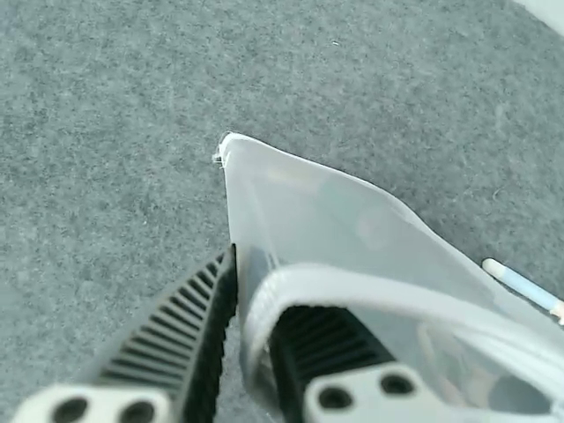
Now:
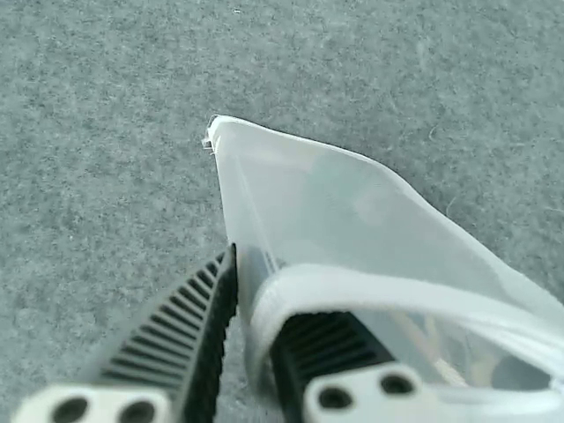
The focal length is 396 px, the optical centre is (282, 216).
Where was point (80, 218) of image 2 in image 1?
[157, 204]
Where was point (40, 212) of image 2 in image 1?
[121, 190]
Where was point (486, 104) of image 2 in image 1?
[554, 176]
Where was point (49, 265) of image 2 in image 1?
[119, 242]
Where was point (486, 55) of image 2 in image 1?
[561, 129]
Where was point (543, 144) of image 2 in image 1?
out of view
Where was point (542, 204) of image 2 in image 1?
out of view
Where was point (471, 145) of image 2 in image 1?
[532, 212]
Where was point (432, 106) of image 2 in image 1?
[502, 167]
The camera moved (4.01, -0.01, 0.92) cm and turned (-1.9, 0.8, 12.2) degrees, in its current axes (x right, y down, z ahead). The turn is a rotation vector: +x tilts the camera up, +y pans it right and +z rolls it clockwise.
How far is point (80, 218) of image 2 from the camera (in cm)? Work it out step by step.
Same point in image 1: (157, 204)
Lens distortion: small
Without the rotation = (157, 204) rotated by (1.9, -0.8, -12.2) degrees = (150, 218)
Shift in x = 150 - 80 = 70 px
Pixels from centre = 150 - 282 = -132 px
Depth = (focal length * move right - pixels from centre * move ahead) / shift = (396 * 4.01 - (-132) * 0.92) / 70 = (1587.96 - (-121.44)) / 70 = 1709.4 / 70 = 24.4 cm
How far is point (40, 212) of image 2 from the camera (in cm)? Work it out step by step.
Same point in image 1: (121, 190)
Lens distortion: small
Without the rotation = (121, 190) rotated by (1.9, -0.8, -12.2) degrees = (111, 212)
Shift in x = 111 - 40 = 71 px
Pixels from centre = 111 - 282 = -171 px
Depth = (focal length * move right - pixels from centre * move ahead) / shift = (396 * 4.01 - (-171) * 0.92) / 71 = (1587.96 - (-157.32)) / 71 = 1745.28 / 71 = 24.6 cm
